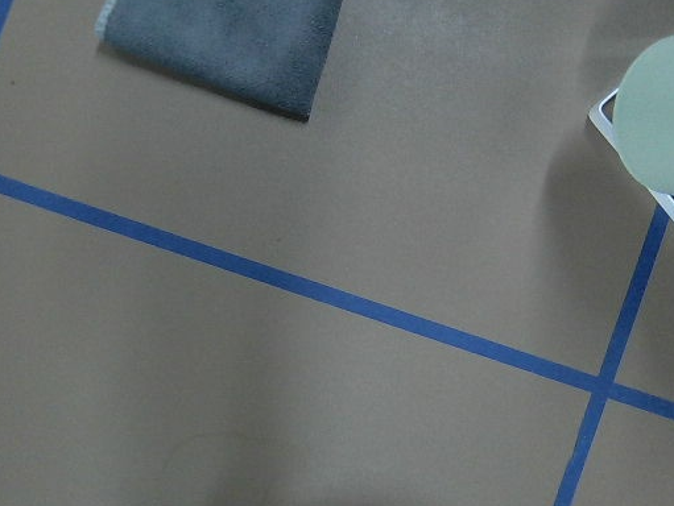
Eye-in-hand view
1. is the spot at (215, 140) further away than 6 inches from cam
yes
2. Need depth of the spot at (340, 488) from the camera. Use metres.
0.354 metres
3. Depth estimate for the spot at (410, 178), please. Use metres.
0.353 metres
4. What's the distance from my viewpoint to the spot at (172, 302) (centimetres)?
35.1 centimetres
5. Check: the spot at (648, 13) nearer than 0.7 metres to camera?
yes
